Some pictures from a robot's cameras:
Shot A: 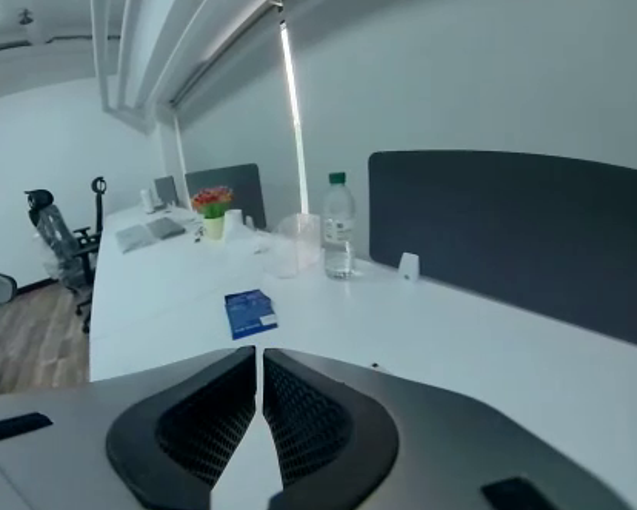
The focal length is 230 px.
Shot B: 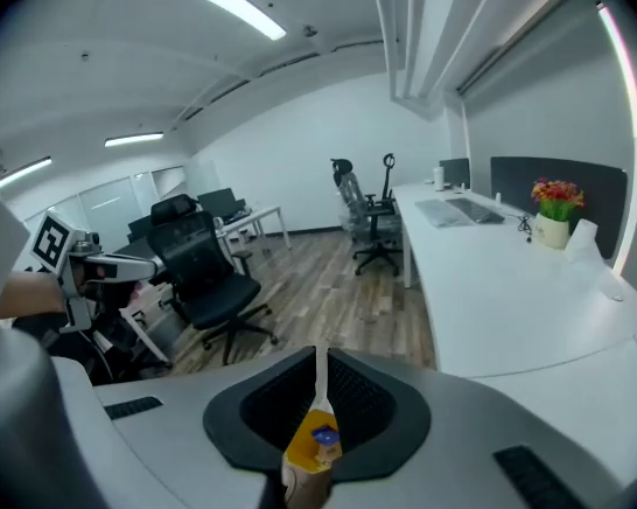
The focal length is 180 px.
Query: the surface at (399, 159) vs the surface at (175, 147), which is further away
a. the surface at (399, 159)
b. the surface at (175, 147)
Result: b.
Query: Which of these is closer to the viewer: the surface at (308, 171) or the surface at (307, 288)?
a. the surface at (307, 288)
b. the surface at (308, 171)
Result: a.
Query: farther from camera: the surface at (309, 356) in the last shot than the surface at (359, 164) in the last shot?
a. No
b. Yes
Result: a.
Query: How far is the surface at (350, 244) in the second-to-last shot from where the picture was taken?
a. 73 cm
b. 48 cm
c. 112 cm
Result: b.
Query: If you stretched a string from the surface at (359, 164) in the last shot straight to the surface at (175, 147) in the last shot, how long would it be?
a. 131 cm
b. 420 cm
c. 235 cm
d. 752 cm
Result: b.
